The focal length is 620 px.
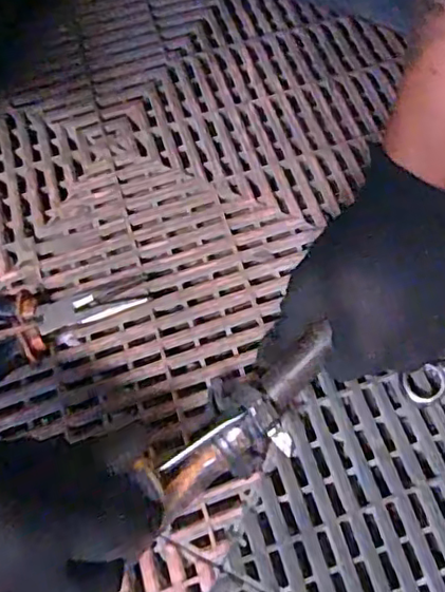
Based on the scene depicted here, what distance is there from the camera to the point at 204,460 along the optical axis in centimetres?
32.8

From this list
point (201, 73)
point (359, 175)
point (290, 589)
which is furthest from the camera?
point (201, 73)

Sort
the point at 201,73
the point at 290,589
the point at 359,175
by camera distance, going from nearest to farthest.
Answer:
the point at 290,589
the point at 359,175
the point at 201,73

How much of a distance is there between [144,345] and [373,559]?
0.574 ft

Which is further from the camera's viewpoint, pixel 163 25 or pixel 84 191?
pixel 163 25

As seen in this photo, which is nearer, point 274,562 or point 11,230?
point 274,562

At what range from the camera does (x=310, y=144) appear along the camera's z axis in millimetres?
434

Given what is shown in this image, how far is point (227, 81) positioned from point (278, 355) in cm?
23.4

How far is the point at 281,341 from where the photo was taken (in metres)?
0.35

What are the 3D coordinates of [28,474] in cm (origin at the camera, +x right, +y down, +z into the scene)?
(-7.7, 7.1, 27.6)

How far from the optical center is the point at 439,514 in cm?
33.0

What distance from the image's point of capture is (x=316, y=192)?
418 millimetres

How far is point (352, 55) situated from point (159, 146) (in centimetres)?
17.1

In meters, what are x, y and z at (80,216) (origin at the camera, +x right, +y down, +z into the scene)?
(-0.094, -0.056, 0.432)

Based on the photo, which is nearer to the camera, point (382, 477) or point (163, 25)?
point (382, 477)

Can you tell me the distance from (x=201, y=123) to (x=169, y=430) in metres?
0.22

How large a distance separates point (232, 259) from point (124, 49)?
8.30 inches

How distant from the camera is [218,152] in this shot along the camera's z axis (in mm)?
442

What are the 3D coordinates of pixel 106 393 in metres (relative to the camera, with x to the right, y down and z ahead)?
(-0.065, 0.054, 0.382)

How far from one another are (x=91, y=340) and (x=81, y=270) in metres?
0.05

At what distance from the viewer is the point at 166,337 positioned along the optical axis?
15.40 inches

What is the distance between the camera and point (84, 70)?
48.7 centimetres

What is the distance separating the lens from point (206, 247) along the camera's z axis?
0.41 metres
